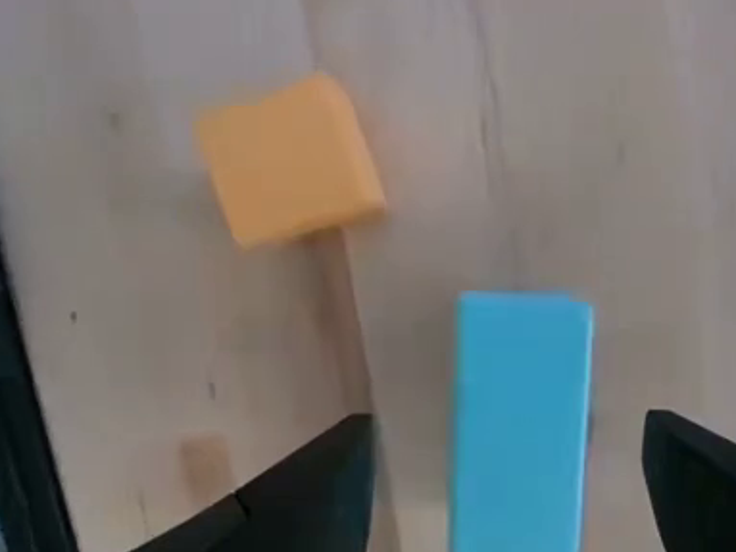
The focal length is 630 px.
Prompt: Are you pointing at the orange cube closely enough that the miss is under 4 centimetres? Answer yes or no.
Response: No.

Prompt: Estimate how much forward motion is left before the fingertips come level with the orange cube. No need to be exact.
Response: Still 4 centimetres.

Prompt: aligned with the teal block within 3 centimetres? Answer yes or no.
Response: Yes.

